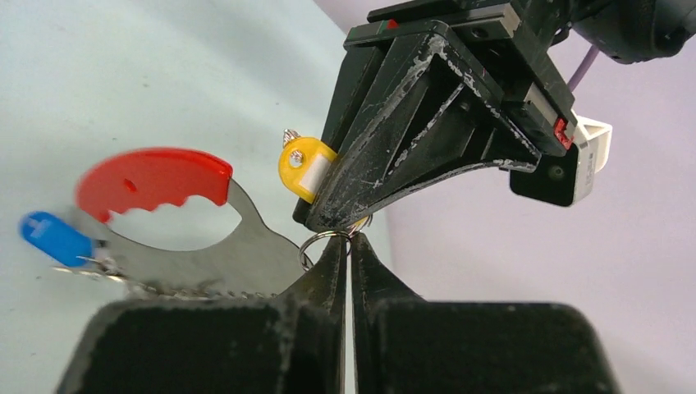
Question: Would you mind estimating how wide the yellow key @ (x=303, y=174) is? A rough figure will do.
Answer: 2 cm

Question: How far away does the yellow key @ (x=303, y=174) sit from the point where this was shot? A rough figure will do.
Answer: 13 cm

